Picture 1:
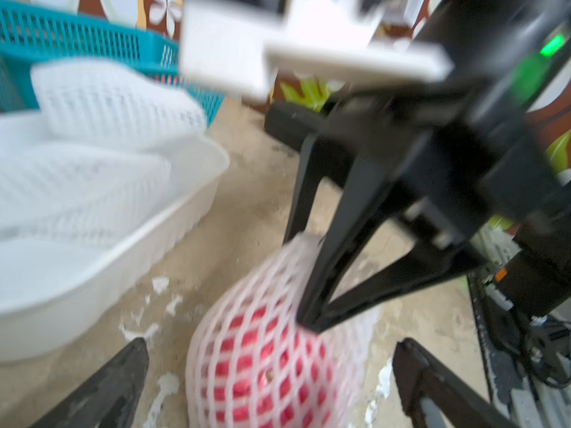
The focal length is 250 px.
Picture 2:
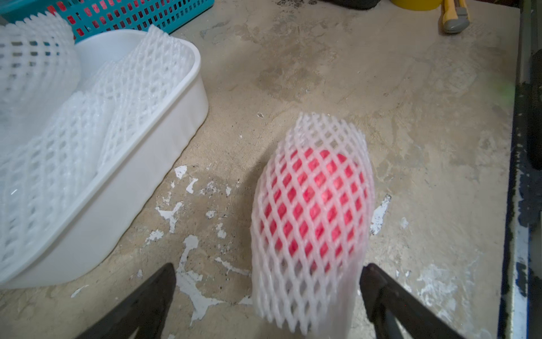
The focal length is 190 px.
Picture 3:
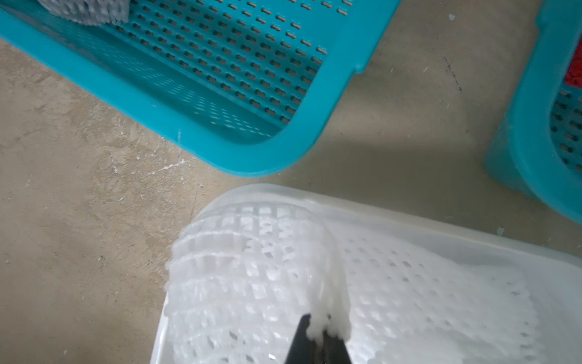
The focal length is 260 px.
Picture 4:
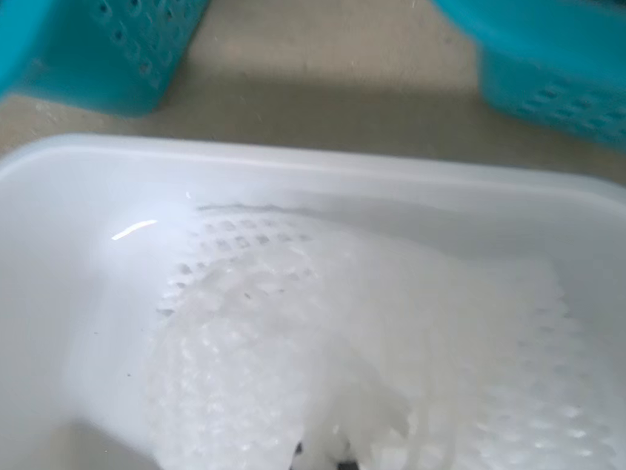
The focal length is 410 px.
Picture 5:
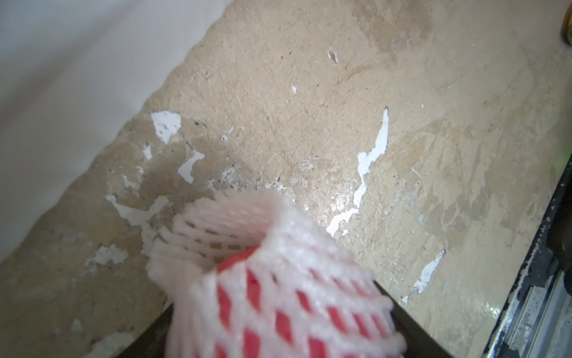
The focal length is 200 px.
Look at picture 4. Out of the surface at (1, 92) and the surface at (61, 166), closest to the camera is the surface at (1, 92).
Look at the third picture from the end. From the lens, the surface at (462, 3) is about 20.0 centimetres away.
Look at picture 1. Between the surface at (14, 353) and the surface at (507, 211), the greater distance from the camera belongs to the surface at (14, 353).
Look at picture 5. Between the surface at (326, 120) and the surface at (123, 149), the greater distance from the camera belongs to the surface at (326, 120).
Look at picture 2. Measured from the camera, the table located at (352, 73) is 26.8 centimetres away.
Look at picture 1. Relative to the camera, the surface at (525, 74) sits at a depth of 9.1 centimetres.
